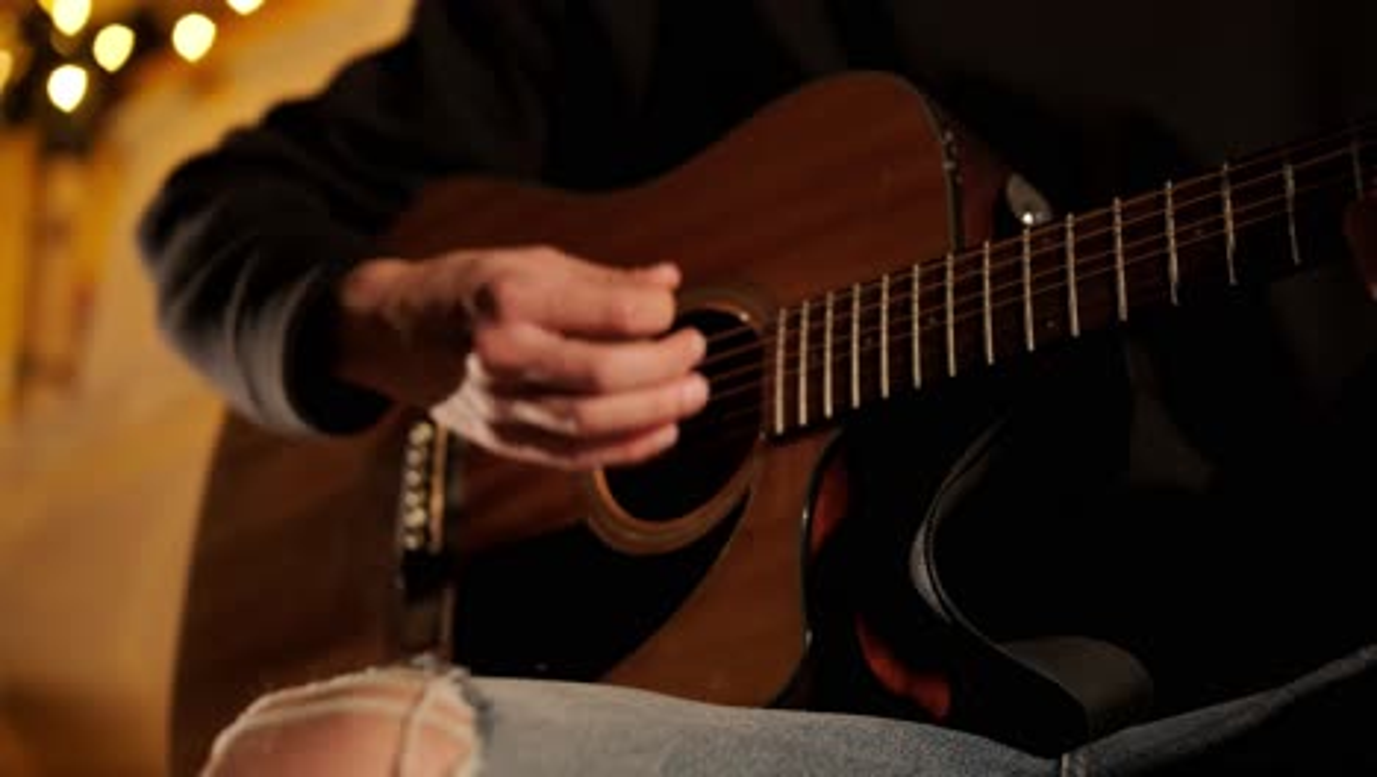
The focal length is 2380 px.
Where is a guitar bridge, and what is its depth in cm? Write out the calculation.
Position in the image: (425, 545)
Opposite edges: (425, 419), (425, 657)
Span in the image = 657 - 419 = 238 px
Real span ≈ 11.8 cm
Depth = focal length · real span / span in the image = 2380 · 11.8 / 238 = 118.0 cm
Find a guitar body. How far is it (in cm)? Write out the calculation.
Position in the image: (737, 284)
Opposite edges: (584, 672), (825, 83)
Span in the image = √((825 - 584)² + (672 - 83)²) = 636 px
Real span ≈ 29.0 cm
Depth = focal length · real span / span in the image = 2380 · 29.0 / 636 = 108.5 cm
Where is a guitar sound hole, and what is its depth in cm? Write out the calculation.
Position in the image: (701, 431)
Opposite edges: (654, 519), (754, 331)
Span in the image = √((754 - 654)² + (519 - 331)²) = 213 px
Real span ≈ 9.7 cm
Depth = focal length · real span / span in the image = 2380 · 9.7 / 213 = 108.4 cm
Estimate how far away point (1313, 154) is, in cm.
89.1
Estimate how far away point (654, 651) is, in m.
1.054
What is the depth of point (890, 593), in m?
0.987
